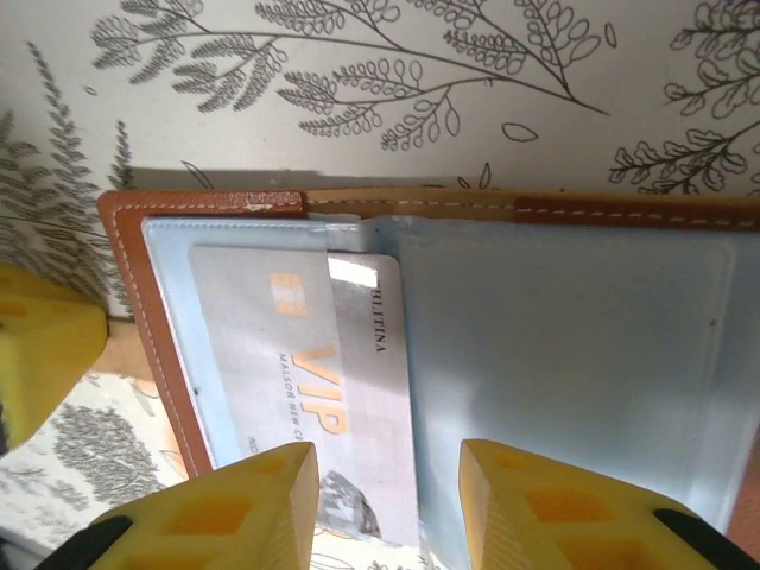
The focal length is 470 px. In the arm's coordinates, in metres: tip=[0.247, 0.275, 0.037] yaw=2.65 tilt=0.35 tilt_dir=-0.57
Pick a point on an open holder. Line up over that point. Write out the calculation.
Open holder: at (570, 344)
Spot straight below the gripper: (416, 401)
Error right in the image ≈ 0.032 m
Error up in the image ≈ 0.019 m
Image right, in the arm's axes = (cos(yaw), sin(yaw)) = (cos(2.65), sin(2.65)) = (-0.882, 0.472)
Image up, in the arm's axes = (-sin(yaw), cos(yaw)) = (-0.472, -0.882)
Move = error right × image right + error up × image up = 0.032 × (-0.882, 0.472) + 0.019 × (-0.472, -0.882) = (-0.037, -0.002) m
Target = tip + move = (0.247, 0.275) + (-0.037, -0.002) = (0.210, 0.273) m
Distance to move = √((-0.037)² + (-0.002)²) = 0.037 m
Lined up to begin with (within 0.02 m)? 0.037 ≥ 0.02, so no
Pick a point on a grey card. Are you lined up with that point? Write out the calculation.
Grey card: at (303, 368)
Spot straight below the gripper: (416, 401)
Error right in the image ≈ -0.029 m
Error up in the image ≈ 0.004 m
Image right, in the arm's axes = (cos(yaw), sin(yaw)) = (cos(2.65), sin(2.65)) = (-0.882, 0.472)
Image up, in the arm's axes = (-sin(yaw), cos(yaw)) = (-0.472, -0.882)
Move = error right × image right + error up × image up = -0.029 × (-0.882, 0.472) + 0.004 × (-0.472, -0.882) = (0.024, -0.017) m
Target = tip + move = (0.247, 0.275) + (0.024, -0.017) = (0.271, 0.258) m
Distance to move = √(0.024² + (-0.017)²) = 0.029 m
Lined up (within 0.02 m)? 0.029 ≥ 0.02, so no
